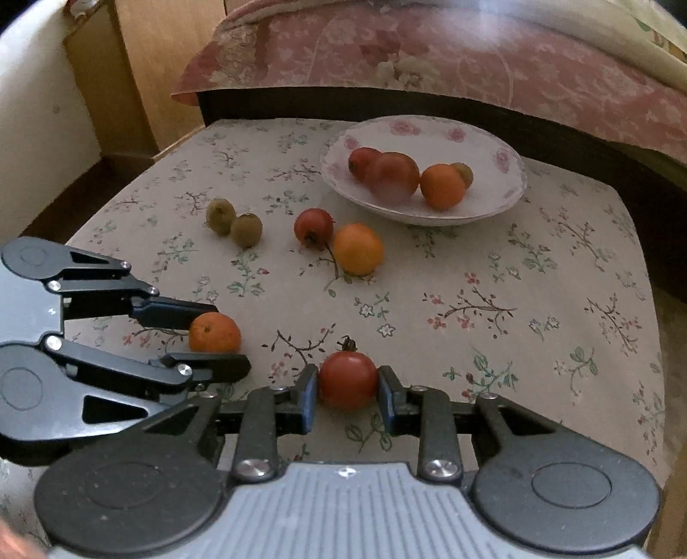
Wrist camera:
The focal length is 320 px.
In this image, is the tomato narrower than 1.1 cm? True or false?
false
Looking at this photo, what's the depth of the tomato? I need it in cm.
13.4
